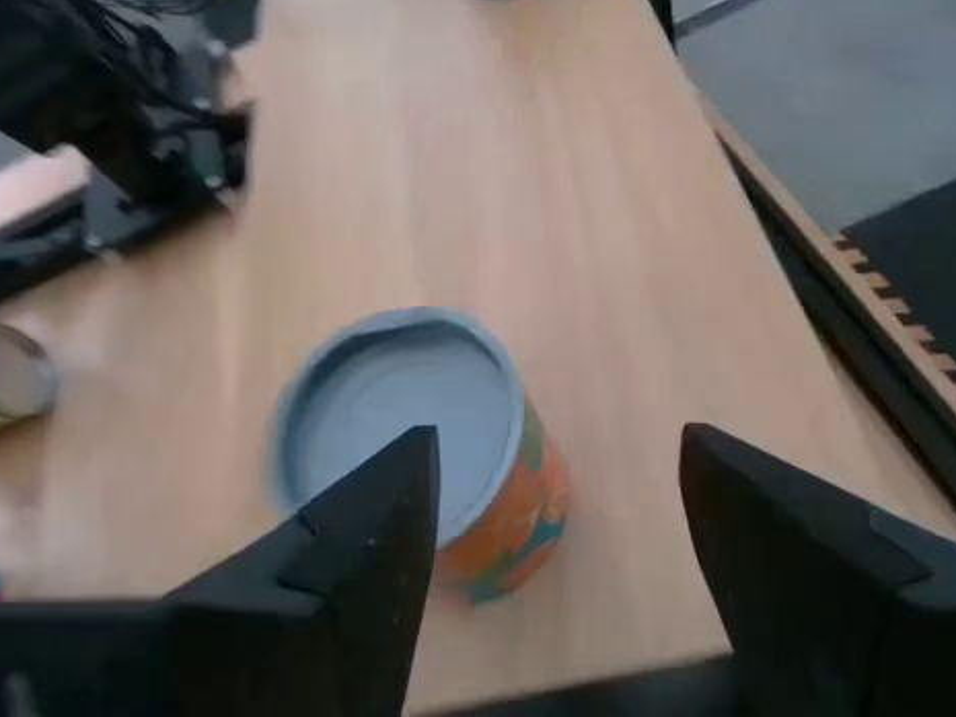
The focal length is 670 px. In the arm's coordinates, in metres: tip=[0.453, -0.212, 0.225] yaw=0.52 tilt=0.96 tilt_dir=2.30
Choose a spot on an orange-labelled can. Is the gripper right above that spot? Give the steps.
Orange-labelled can: at (510, 516)
Going straight down, the gripper lands at: (632, 575)
Gap right in the picture ≈ -0.020 m
Gap up in the picture ≈ 0.003 m
Picture right, in the arm's axes = (cos(yaw), sin(yaw)) = (cos(0.52), sin(0.52)) = (0.868, 0.497)
Picture up, in the arm's axes = (-sin(yaw), cos(yaw)) = (-0.497, 0.868)
Move = gap right × picture right + gap up × picture up = -0.020 × (0.868, 0.497) + 0.003 × (-0.497, 0.868) = (-0.019, -0.007) m
Goal = tip + move = (0.453, -0.212) + (-0.019, -0.007) = (0.434, -0.219) m
Distance to move = √((-0.019)² + (-0.007)²) = 0.02025 m
Lined up (within 0.02 m)? 0.02025 ≥ 0.02, so no
